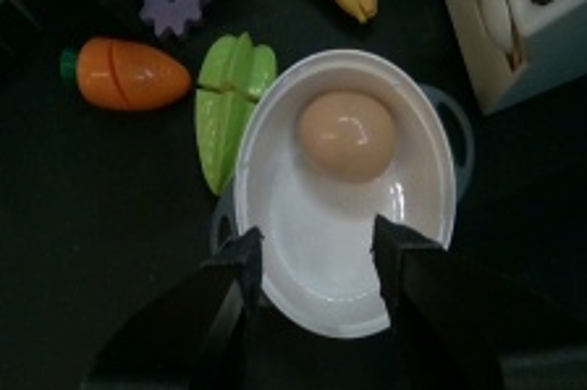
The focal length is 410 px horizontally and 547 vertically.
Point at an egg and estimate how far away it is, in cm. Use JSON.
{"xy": [349, 137], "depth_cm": 23.3}
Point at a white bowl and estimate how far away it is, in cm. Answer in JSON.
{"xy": [318, 229], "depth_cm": 25.5}
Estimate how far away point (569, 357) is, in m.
0.072
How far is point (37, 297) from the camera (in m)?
0.258
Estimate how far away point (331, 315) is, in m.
0.221
